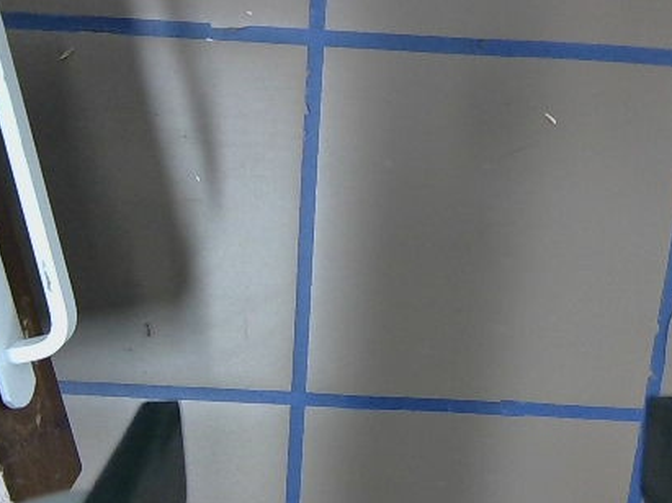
the point at (198, 451) depth estimate: 20.9 in
measured depth of the point at (437, 413): 20.5 in
the point at (628, 229) ↔ the point at (80, 113) distance: 13.8 in
